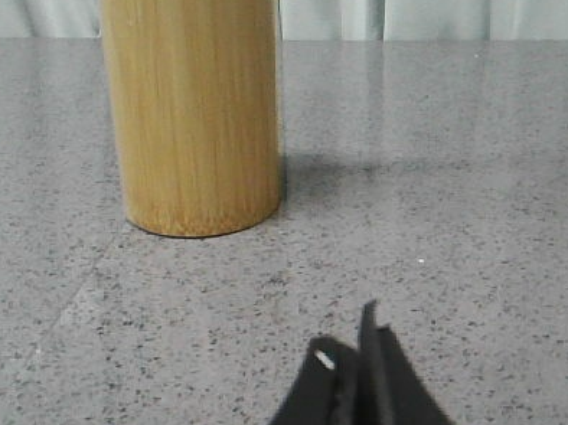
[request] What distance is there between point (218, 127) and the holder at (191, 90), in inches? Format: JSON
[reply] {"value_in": 0.8}
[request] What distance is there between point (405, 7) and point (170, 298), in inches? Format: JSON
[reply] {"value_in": 20.4}
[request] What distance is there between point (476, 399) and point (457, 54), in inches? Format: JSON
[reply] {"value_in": 19.7}
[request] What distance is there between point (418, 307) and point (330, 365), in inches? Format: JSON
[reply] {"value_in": 7.7}
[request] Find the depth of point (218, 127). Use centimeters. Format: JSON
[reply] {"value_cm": 32.9}
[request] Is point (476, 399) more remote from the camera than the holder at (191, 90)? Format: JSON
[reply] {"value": false}
